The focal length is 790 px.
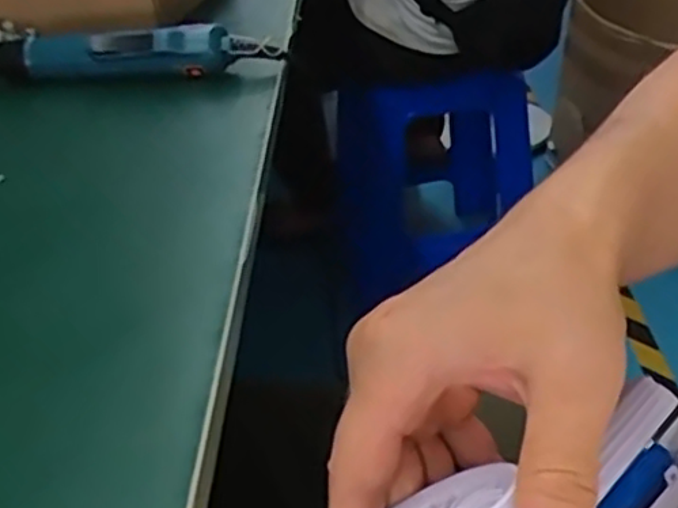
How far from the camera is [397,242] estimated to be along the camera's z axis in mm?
1503

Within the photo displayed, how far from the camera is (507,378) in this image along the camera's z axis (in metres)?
0.245

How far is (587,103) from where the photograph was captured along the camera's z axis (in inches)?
68.64

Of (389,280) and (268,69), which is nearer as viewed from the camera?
(268,69)

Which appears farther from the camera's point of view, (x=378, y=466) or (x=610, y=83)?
(x=610, y=83)

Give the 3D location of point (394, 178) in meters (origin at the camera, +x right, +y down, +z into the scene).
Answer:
(0.101, -0.137, 1.433)

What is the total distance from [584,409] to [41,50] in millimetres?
507

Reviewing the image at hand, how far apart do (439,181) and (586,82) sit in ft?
1.294

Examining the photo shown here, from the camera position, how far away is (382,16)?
1.210 metres

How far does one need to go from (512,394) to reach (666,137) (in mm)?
139

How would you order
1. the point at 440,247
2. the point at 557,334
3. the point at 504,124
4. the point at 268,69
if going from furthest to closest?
the point at 440,247 > the point at 504,124 > the point at 268,69 > the point at 557,334

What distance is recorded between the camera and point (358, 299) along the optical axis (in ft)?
4.875

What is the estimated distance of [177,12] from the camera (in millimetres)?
709

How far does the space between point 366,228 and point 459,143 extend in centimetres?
43.2

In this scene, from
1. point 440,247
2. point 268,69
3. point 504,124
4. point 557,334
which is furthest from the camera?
point 440,247

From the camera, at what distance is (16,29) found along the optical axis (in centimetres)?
68.7

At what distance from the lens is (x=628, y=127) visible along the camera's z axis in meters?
0.328

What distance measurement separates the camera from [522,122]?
55.51 inches

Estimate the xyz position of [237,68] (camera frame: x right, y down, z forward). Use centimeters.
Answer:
(-7.6, -13.8, 58.4)

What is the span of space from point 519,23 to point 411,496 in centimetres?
110.0

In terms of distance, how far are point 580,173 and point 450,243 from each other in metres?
1.333

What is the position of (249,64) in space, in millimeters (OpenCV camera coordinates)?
(-67, -142, 585)

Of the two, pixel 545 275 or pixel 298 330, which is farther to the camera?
pixel 298 330
